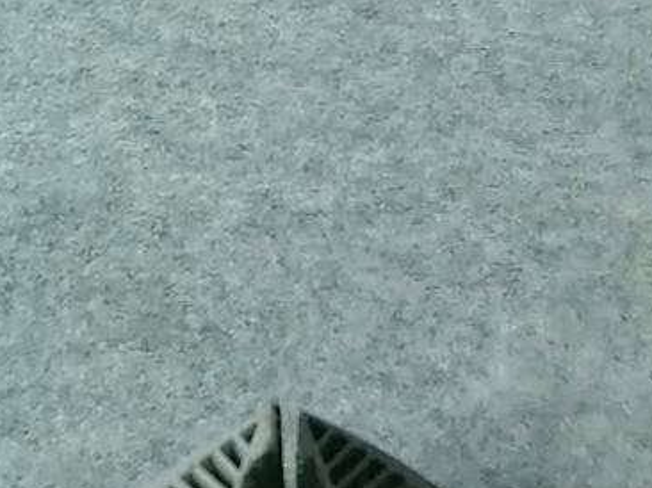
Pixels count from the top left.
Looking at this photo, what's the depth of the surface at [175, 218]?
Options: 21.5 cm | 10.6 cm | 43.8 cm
21.5 cm
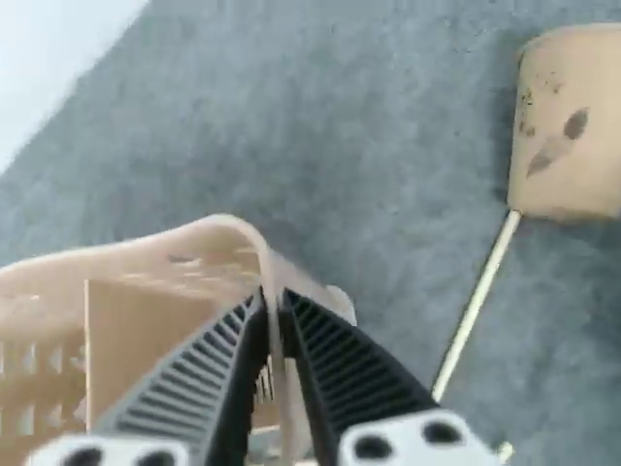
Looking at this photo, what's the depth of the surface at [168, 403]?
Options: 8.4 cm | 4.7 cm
8.4 cm
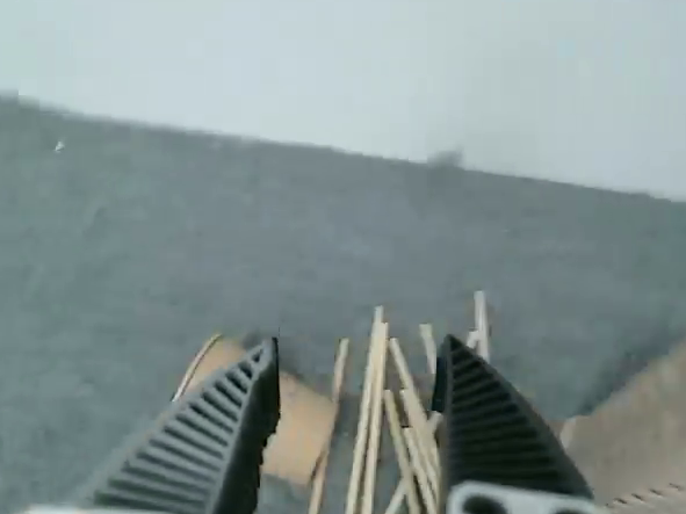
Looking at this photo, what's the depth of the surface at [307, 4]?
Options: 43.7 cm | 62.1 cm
43.7 cm
